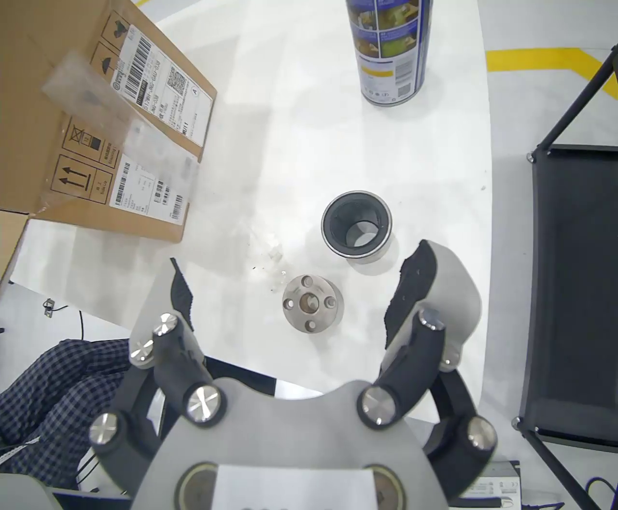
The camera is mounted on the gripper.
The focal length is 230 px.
The range from the camera to the spot at (95, 361) is 25.0 inches.
A string stretched from the spot at (251, 252) to the spot at (95, 361) would measure 28.8 inches.
Of the spot at (420, 159) and the spot at (266, 36), the one farther from the camera is the spot at (266, 36).
The spot at (251, 252) has a depth from the camera of 11.0 inches.
Measured in 3D, the distance from the spot at (206, 80) to the spot at (529, 340) is 40.5 inches.
